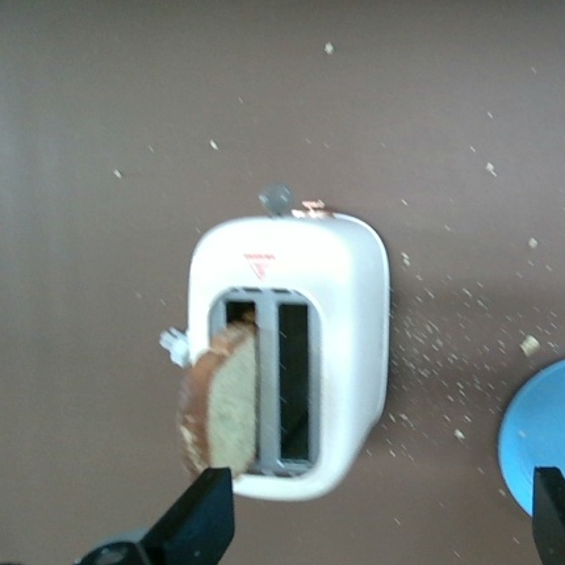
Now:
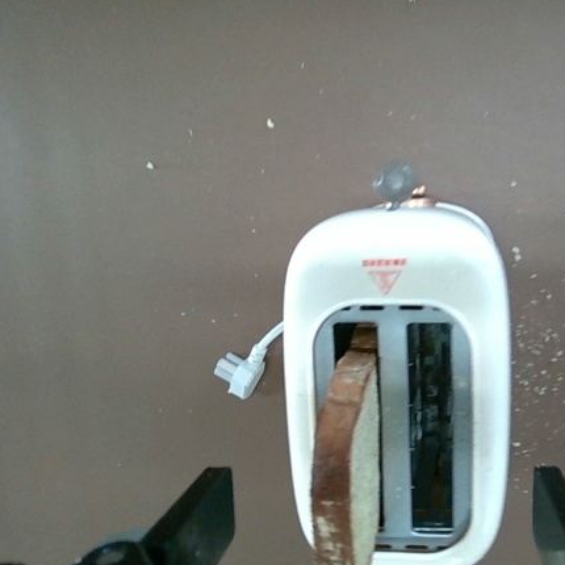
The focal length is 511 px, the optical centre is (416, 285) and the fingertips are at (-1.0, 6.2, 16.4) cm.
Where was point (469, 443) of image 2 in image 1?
[320, 395]
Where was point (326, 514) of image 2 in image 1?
[189, 426]
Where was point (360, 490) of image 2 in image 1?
[226, 419]
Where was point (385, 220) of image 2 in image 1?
[265, 225]
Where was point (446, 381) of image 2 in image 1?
[307, 348]
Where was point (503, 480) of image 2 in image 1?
[352, 428]
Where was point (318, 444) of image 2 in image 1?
[191, 380]
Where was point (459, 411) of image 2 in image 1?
[313, 371]
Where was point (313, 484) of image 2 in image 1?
[182, 404]
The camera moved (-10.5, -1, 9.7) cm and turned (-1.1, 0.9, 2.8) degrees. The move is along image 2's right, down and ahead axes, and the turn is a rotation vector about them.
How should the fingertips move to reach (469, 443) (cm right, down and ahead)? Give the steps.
In image 1: (320, 395)
Lens distortion: small
With the camera's turn undone = (320, 395) rotated by (1.1, -0.9, -2.8) degrees = (317, 390)
Parallax in x = 317 - 469 = -152 px
Pixels from centre = 317 - 416 = -99 px
Depth = (focal length * move right - pixels from centre * move ahead) / parallax = (511 * (-10.5) - (-99) * 9.7) / (-152) = (-5365.5 - (-960.3)) / (-152) = -4405.2 / (-152) = 29.0 cm
Right of the camera = (x - centre x) * depth / focal length = (469 - 416) * 29.0 / 511 = 3.0 cm
Down from the camera = (y - centre y) * depth / focal length = (443 - 285) * 29.0 / 511 = 9.0 cm
From the fingertips = (right, down, depth) - fingertips = (3.0, 9.0, 29.0) - (-1.0, 6.2, 16.4) = (4.0, 2.8, 12.6) cm
Between the fingers? no
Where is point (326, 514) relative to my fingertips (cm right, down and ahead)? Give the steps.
In image 1: (189, 426)
Lens distortion: small
With the camera's turn undone = (189, 426) rotated by (1.1, -0.9, -2.8) degrees = (188, 428)
Parallax in x = 188 - 326 = -138 px
Pixels from centre = 188 - 416 = -228 px
Depth = (focal length * move right - pixels from centre * move ahead) / parallax = (511 * (-10.5) - (-228) * 9.7) / (-138) = (-5365.5 - (-2211.6)) / (-138) = -3153.9 / (-138) = 22.9 cm
Right of the camera = (x - centre x) * depth / focal length = (326 - 416) * 22.9 / 511 = -4.0 cm
Down from the camera = (y - centre y) * depth / focal length = (514 - 285) * 22.9 / 511 = 10.3 cm
From the fingertips = (right, down, depth) - fingertips = (-4.0, 10.3, 22.9) - (-1.0, 6.2, 16.4) = (-3.0, 4.1, 6.5) cm
Between the fingers? no
